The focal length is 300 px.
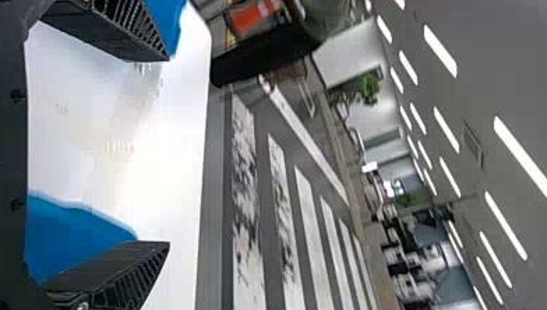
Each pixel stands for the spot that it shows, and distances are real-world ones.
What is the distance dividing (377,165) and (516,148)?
4051 mm

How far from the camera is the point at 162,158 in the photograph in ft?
1.705

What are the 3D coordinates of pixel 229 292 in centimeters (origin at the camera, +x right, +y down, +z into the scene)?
(-26.1, 82.0, 181.9)

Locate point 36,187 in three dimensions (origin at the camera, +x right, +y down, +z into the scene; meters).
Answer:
(-0.245, 0.034, 0.317)

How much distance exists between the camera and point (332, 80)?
7.253 meters

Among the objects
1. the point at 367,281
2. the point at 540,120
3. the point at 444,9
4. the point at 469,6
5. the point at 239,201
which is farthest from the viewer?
the point at 367,281

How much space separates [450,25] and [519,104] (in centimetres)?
148.5

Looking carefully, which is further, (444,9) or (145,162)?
(444,9)

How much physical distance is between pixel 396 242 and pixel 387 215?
0.674 m

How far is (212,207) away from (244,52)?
3.510ft

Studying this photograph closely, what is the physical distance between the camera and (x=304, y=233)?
3460mm

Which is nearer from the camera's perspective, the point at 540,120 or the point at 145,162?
the point at 145,162

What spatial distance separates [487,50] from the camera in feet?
11.559

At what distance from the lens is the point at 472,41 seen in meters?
3.739

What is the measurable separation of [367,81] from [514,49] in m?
4.113

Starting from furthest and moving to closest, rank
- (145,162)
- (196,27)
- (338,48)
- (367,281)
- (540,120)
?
(338,48) > (367,281) > (540,120) > (196,27) > (145,162)

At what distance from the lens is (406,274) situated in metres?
7.319

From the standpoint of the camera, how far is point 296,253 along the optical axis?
3.008 meters

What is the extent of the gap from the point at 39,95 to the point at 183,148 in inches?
10.09

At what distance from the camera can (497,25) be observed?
3193mm

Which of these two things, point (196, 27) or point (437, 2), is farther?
point (437, 2)

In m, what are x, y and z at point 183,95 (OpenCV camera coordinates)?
(-0.195, -0.129, 0.659)

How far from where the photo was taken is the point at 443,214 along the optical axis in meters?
6.998
